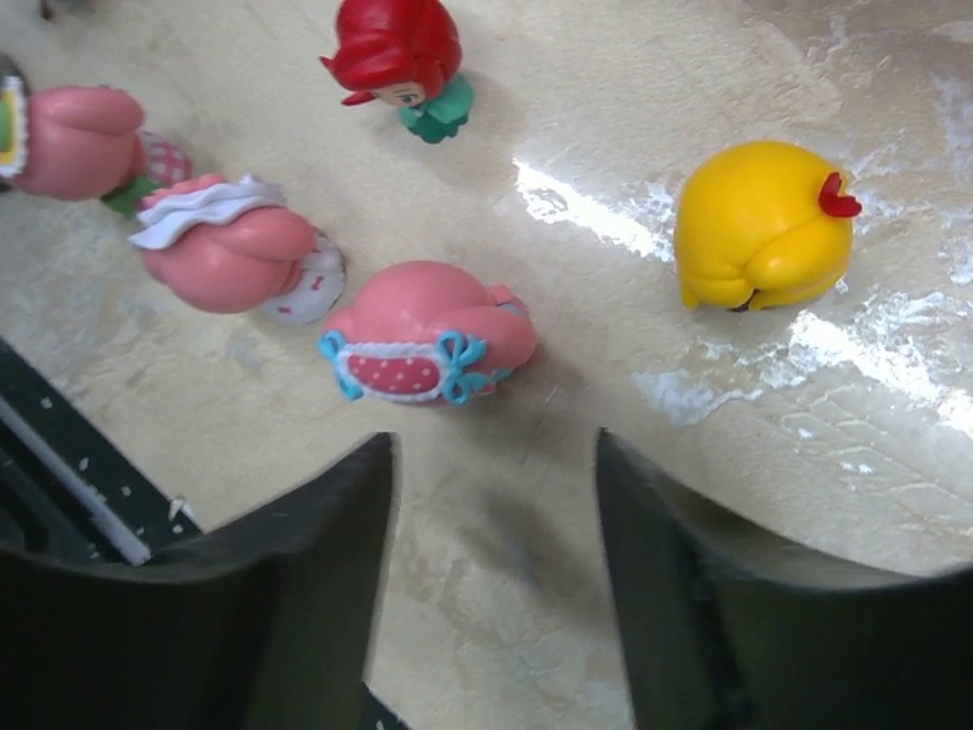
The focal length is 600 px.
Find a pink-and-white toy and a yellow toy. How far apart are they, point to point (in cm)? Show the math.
Pink-and-white toy: at (427, 335), depth ≈ 14.2 cm
Yellow toy: at (765, 213), depth ≈ 11.5 cm
Gap across the image ≈ 7.2 cm
Depth gap = 14.2 − 11.5 = 2.7 cm
Distance = √(gap across the image² + depth gap²) = √(7.2² + 2.7²) = 7.7 cm
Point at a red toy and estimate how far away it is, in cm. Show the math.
Pixel: (400, 53)
Edge pixels: (329, 71), (456, 71)
Apparent span = 456 − 329 = 127 px
Physical span ≈ 3.6 cm
Depth = focal length × physical span / apparent span = 600 × 3.6 / 127 = 17.0 cm
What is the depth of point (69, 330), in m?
0.266
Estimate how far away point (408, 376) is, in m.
0.144
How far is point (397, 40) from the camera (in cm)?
15.7
